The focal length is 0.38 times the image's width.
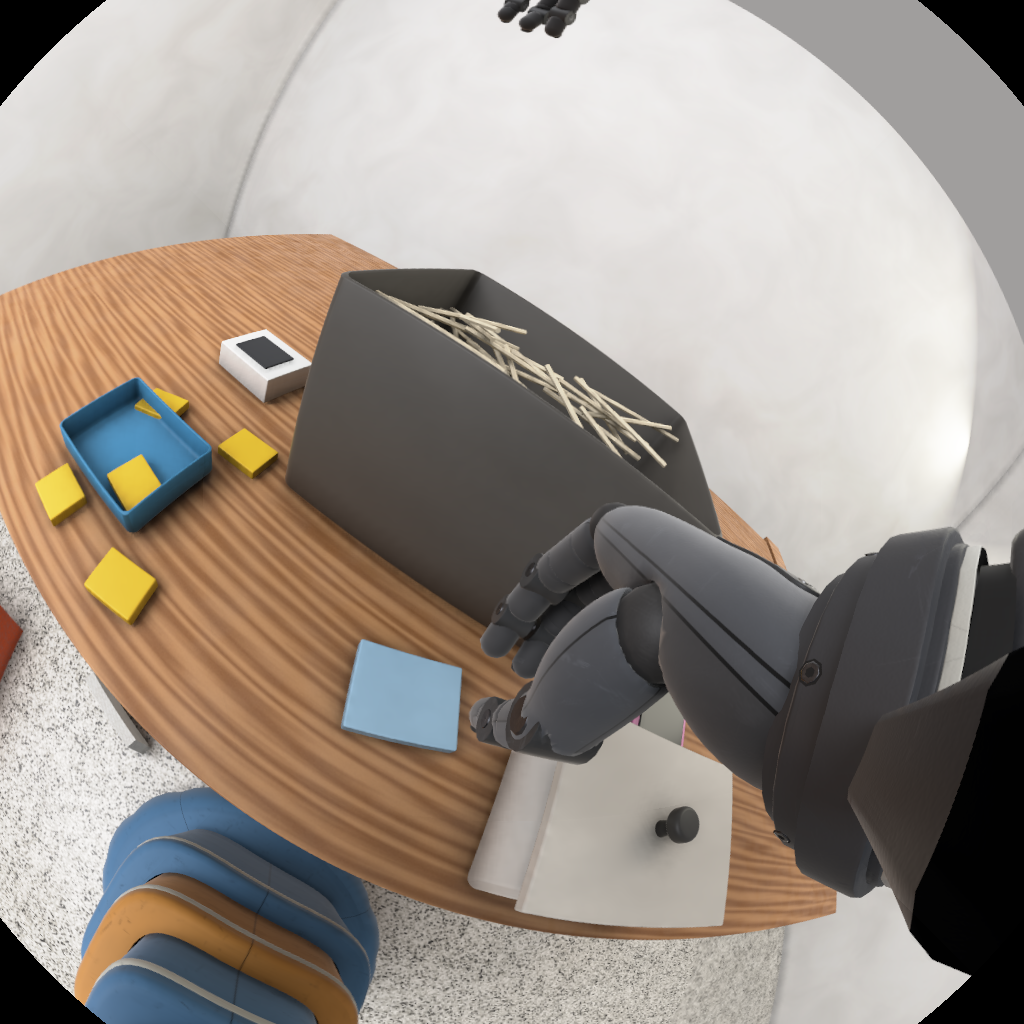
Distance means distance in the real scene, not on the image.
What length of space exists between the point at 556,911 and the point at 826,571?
2.314 metres

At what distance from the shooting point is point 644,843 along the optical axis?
189mm

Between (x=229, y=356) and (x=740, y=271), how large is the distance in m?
1.629

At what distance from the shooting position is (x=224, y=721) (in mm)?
194

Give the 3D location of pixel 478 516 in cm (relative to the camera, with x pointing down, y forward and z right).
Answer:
(0.3, 30.0, -2.6)

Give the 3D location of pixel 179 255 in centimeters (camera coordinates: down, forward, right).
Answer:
(-54.7, 49.5, -70.9)

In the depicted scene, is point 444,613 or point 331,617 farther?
point 444,613

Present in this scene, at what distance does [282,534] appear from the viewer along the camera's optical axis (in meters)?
0.318

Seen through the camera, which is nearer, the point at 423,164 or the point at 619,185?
the point at 619,185

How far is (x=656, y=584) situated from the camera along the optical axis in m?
0.087

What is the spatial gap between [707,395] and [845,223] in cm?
103.2

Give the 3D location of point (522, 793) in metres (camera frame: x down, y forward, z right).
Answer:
(0.203, 0.234, 0.008)

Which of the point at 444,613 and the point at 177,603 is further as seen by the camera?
the point at 444,613

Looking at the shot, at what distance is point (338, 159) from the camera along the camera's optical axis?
1222 mm

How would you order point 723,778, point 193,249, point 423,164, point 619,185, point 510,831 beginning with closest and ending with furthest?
point 510,831 < point 723,778 < point 193,249 < point 619,185 < point 423,164

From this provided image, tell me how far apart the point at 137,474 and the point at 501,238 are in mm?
1568

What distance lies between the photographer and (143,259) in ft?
1.391

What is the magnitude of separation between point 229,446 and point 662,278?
1528mm

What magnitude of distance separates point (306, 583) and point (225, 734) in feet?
0.484

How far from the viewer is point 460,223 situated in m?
1.334

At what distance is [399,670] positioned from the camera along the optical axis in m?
0.286

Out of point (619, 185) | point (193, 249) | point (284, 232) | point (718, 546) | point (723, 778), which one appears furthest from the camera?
point (284, 232)

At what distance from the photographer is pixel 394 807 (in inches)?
8.66
